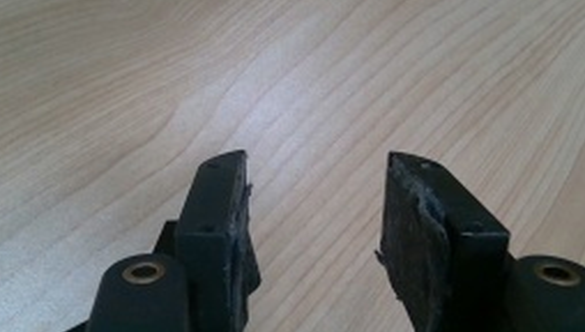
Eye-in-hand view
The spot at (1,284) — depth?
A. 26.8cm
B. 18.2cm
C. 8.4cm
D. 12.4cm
D
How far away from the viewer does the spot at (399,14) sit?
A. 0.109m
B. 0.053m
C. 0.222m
C
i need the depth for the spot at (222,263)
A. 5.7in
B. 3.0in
B
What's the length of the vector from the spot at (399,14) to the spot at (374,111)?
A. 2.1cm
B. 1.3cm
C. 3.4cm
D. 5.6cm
D
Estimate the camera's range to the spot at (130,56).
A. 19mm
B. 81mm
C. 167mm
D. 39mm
C
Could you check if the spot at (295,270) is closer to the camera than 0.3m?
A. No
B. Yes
B
